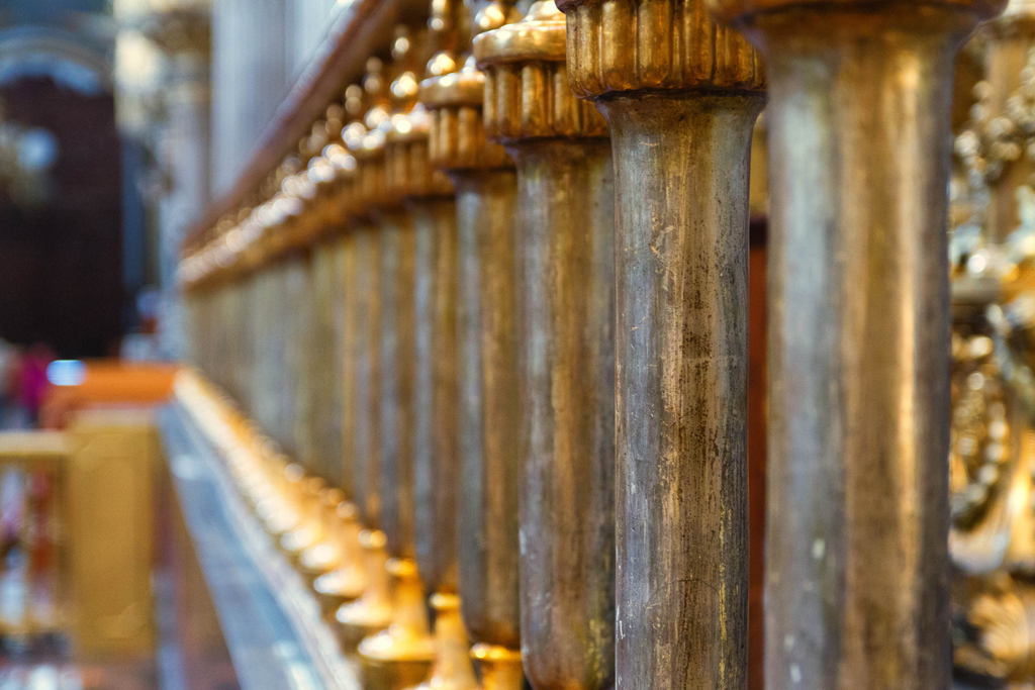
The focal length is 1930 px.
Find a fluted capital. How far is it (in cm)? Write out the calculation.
Pixel: (413, 159)
Edges: (405, 115), (420, 196)
Apparent size = √((420 − 405)² + (196 − 115)²) = 82 px
Actual size ≈ 10.0 cm
Distance from the camera = focal length × actual size / apparent size = 1930 × 10.0 / 82 = 235.4 cm
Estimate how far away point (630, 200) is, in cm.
171.3
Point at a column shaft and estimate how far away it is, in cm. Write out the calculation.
Pixel: (488, 404)
Edges: (484, 173), (488, 641)
Apparent size = √((488 − 484)² + (641 − 173)²) = 468 px
Actual size ≈ 49.9 cm
Distance from the camera = focal length × actual size / apparent size = 1930 × 49.9 / 468 = 205.8 cm
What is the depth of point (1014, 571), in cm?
291.7
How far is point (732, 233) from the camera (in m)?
1.704
